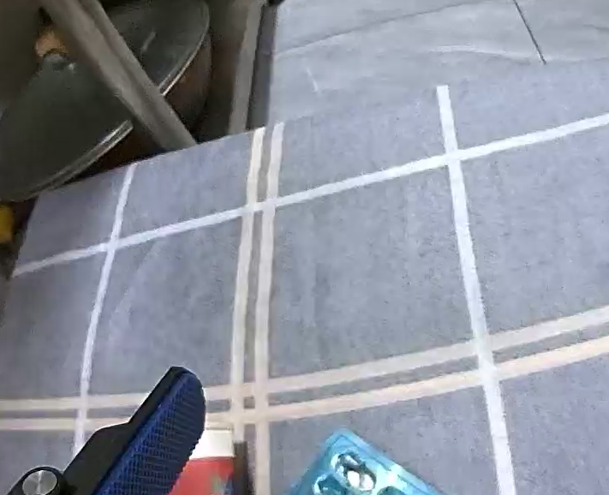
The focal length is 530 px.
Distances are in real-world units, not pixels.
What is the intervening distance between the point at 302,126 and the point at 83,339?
0.698 feet

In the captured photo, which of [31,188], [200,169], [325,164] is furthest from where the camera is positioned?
[31,188]

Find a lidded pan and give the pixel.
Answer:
[100, 103]

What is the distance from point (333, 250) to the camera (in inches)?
11.80

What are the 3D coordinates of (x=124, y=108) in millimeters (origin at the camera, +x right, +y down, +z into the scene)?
(-158, -115, 425)

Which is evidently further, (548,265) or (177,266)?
(177,266)

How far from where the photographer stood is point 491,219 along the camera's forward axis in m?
0.27

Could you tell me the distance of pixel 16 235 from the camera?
19.77 inches

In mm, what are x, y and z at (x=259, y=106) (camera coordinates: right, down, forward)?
(-71, -208, 770)

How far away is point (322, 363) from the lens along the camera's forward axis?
0.876 ft

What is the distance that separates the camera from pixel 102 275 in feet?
1.19

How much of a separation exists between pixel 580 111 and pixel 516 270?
114mm

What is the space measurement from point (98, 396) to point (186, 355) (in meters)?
0.07

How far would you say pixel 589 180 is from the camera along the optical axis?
0.26 metres

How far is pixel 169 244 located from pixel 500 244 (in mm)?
215

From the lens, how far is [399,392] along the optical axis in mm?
243

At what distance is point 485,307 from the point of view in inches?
9.72

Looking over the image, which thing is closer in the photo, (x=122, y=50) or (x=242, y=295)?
(x=242, y=295)
